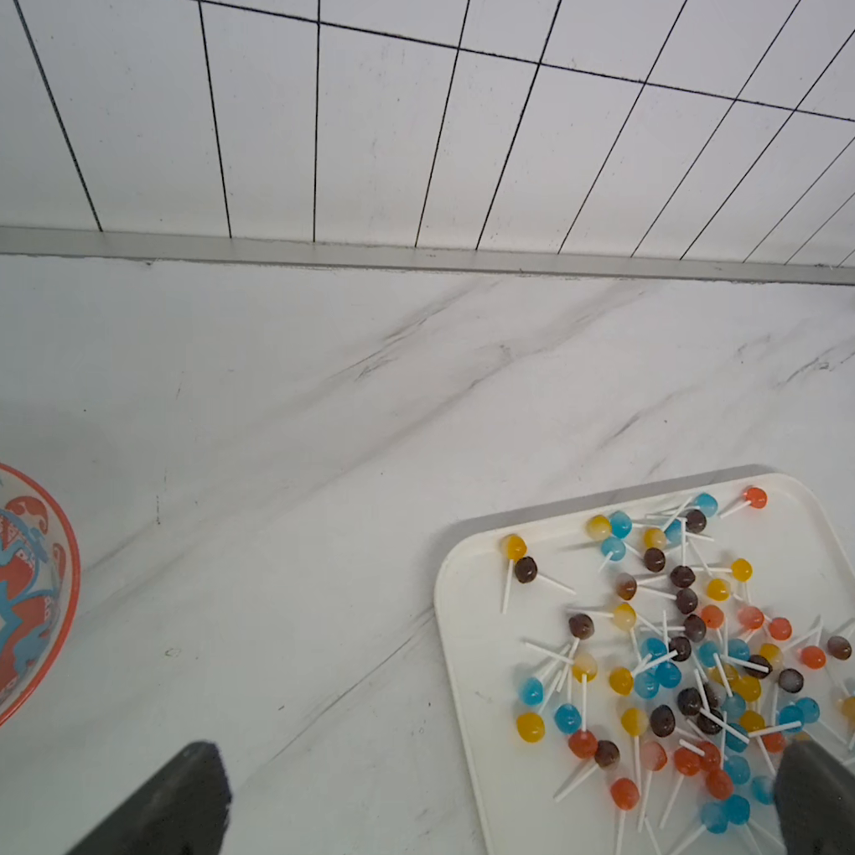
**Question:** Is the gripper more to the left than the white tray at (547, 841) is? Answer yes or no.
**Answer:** yes

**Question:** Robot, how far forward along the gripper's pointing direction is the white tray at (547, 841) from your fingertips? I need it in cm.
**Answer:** 10.8

